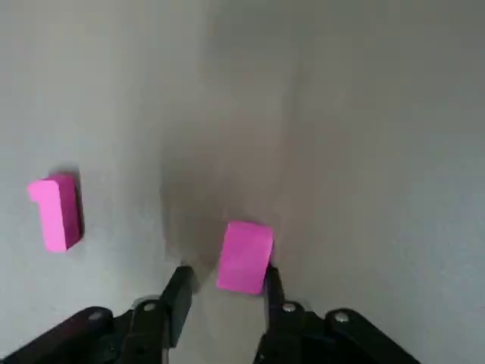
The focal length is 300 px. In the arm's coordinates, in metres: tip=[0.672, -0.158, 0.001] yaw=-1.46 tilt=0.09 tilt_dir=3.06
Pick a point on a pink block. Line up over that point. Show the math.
Pink block: at (244, 257)
Spot straight below the gripper: (228, 281)
Gap right in the picture ≈ 0.008 m
Gap up in the picture ≈ 0.019 m
Picture right, in the arm's axes = (cos(yaw), sin(yaw)) = (cos(-1.46), sin(-1.46)) = (0.111, -0.994)
Picture up, in the arm's axes = (-sin(yaw), cos(yaw)) = (0.994, 0.111)
Move = gap right · picture right + gap up · picture up = 0.008 · (0.111, -0.994) + 0.019 · (0.994, 0.111) = (0.020, -0.006) m
New position = tip + move = (0.672, -0.158) + (0.020, -0.006) = (0.692, -0.164) m
Distance to move = √(0.020² + (-0.006)²) = 0.021 m
Lined up to begin with (within 0.02 m)? 0.021 ≥ 0.02, so no
